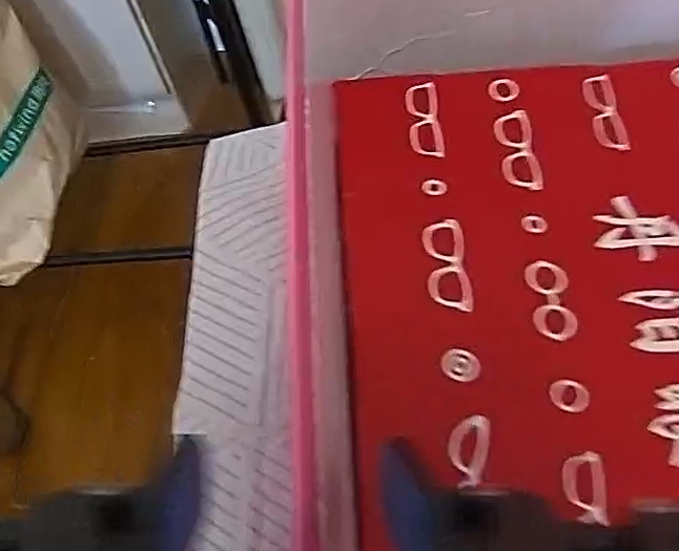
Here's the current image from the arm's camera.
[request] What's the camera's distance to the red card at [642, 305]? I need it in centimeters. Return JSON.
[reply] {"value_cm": 23.4}
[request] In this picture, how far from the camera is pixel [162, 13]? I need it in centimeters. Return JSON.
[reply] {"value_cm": 117.6}
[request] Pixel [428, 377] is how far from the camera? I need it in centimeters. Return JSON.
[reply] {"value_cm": 22.3}
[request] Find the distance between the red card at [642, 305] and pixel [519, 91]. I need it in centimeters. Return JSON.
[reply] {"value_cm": 9.6}
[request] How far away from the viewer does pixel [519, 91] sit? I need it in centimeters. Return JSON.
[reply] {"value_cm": 28.3}
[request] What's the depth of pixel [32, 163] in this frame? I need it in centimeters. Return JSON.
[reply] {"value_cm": 96.6}
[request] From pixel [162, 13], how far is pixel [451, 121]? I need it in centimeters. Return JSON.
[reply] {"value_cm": 102.1}
